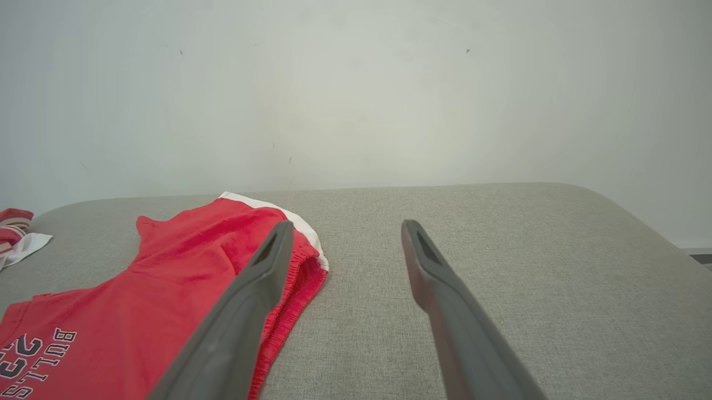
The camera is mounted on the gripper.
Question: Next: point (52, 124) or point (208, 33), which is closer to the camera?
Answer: Point (208, 33).

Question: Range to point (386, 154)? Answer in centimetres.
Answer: 60.1 cm.

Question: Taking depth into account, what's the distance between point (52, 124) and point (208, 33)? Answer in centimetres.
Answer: 51.5 cm.

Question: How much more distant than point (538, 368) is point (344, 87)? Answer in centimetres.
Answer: 36.0 cm.

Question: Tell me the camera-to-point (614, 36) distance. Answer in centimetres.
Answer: 45.4 cm.

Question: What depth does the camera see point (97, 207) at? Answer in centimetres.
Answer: 48.7 cm.

